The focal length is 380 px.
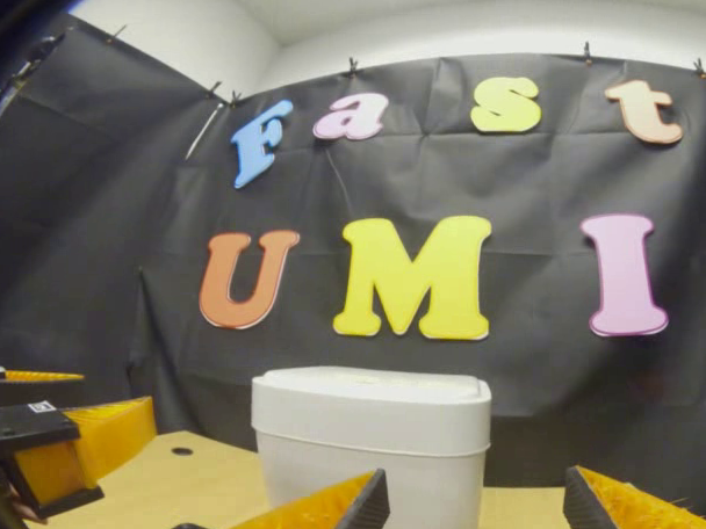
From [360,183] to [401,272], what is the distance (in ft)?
1.032

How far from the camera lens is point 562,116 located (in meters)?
0.816

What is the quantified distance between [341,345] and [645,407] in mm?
683

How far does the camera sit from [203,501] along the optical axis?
500 mm

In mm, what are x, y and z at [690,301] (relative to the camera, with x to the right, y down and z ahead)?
(661, 61, 507)

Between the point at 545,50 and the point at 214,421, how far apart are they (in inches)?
67.04

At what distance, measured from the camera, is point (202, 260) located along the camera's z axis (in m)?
1.110

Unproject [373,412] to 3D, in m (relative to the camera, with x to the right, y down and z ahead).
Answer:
(0.009, 0.118, 0.245)

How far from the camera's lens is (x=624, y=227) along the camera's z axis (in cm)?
62.5

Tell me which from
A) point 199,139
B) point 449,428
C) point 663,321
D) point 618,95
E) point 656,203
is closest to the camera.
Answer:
point 449,428

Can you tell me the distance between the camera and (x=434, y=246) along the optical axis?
82.4cm

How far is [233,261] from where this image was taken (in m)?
1.057

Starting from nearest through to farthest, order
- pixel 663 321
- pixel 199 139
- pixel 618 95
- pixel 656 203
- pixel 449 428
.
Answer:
pixel 449 428 < pixel 663 321 < pixel 656 203 < pixel 618 95 < pixel 199 139

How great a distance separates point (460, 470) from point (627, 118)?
3.278 feet

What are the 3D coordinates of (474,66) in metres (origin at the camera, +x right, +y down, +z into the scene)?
(0.323, -0.762, 1.025)

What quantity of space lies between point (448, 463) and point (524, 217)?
2.261 feet

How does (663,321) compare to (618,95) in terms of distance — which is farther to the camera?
(618,95)

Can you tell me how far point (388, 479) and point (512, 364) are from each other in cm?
52.1

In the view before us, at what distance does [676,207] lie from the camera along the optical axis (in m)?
0.570

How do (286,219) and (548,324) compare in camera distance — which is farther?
(286,219)

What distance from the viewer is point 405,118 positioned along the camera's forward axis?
1.023 m

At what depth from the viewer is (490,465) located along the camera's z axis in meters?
0.606

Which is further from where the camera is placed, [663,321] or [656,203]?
[656,203]
